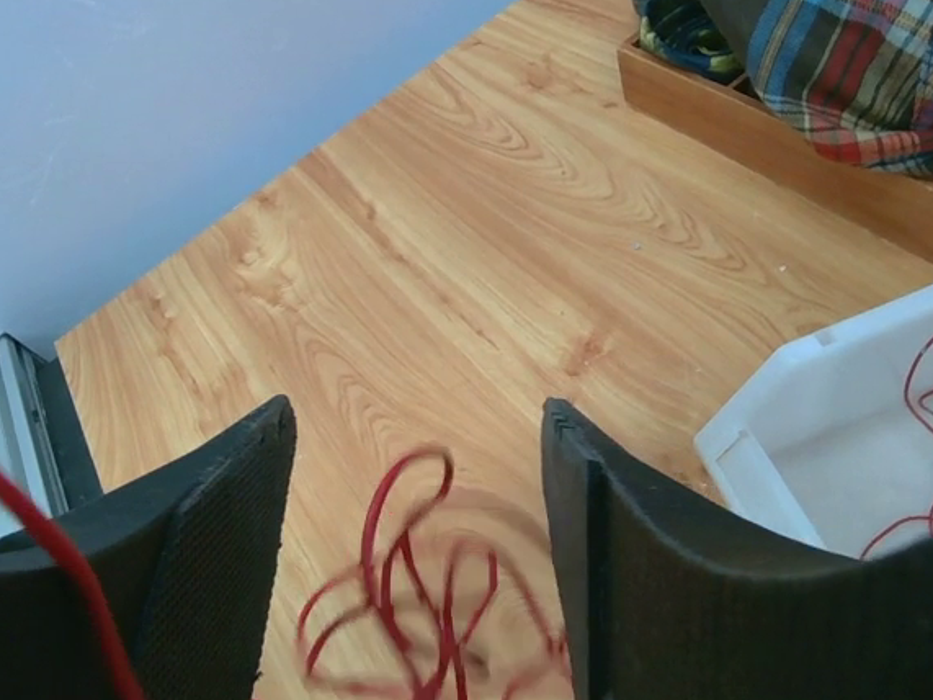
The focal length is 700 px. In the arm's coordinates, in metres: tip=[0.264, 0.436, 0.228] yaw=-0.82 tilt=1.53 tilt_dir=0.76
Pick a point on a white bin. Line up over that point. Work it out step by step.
White bin: pixel (827, 463)
Where the gripper would land: (584, 653)
Offset right in the image ~ 0.120 m
Offset up in the image ~ 0.070 m
Image right, in the arm's axes = (cos(yaw), sin(yaw)) = (cos(-0.82), sin(-0.82)) = (0.682, -0.731)
Image up, in the arm's axes = (-sin(yaw), cos(yaw)) = (0.731, 0.682)
Move = offset right * image right + offset up * image up = 0.120 * (0.682, -0.731) + 0.070 * (0.731, 0.682) = (0.133, -0.040) m
Target = tip + move = (0.264, 0.436) + (0.133, -0.040) = (0.397, 0.396) m
Length of the move = sqrt(0.133**2 + (-0.040)**2) = 0.139 m
Lined up already (within 0.02 m)? 0.139 >= 0.02, so no
